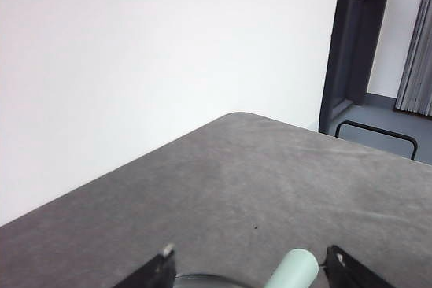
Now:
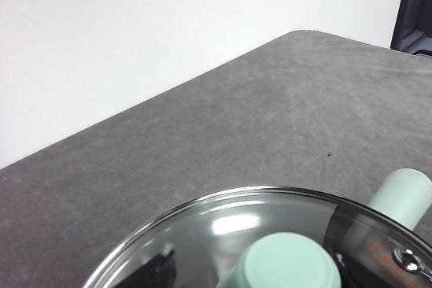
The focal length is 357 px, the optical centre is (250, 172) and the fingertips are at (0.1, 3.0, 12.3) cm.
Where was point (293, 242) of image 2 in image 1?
out of view
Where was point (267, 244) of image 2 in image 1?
out of view
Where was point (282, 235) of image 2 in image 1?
out of view
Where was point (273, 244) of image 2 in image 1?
out of view
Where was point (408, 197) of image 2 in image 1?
[296, 273]
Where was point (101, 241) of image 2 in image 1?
out of view
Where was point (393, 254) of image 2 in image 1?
out of view
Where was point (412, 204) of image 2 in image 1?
[300, 280]
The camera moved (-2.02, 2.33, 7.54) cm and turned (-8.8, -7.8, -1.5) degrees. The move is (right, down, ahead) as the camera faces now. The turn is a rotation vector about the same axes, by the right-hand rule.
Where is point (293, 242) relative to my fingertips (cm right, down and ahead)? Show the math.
Same point in image 1: out of view, so can't triangulate
Depth ≈ 10.8 cm
Right of the camera = (x - centre x) × depth / focal length = (293 - 250) × 10.8 / 357 = 1.3 cm
Down from the camera = (y - centre y) × depth / focal length = (242 - 172) × 10.8 / 357 = 2.1 cm
From the fingertips = (right, down, depth) - fingertips = (1.3, 2.1, 10.8) - (0.1, 3.0, 12.3) = (1.2, -0.9, -1.5) cm
If I closed now, would that point be between the fingertips? maybe
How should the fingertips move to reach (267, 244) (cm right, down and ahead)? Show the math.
Same point in image 1: out of view, so can't triangulate
Depth ≈ 10.8 cm
Right of the camera = (x - centre x) × depth / focal length = (267 - 250) × 10.8 / 357 = 0.5 cm
Down from the camera = (y - centre y) × depth / focal length = (244 - 172) × 10.8 / 357 = 2.2 cm
From the fingertips = (right, down, depth) - fingertips = (0.5, 2.2, 10.8) - (0.1, 3.0, 12.3) = (0.4, -0.8, -1.5) cm
If I closed now, would that point be between the fingertips? maybe
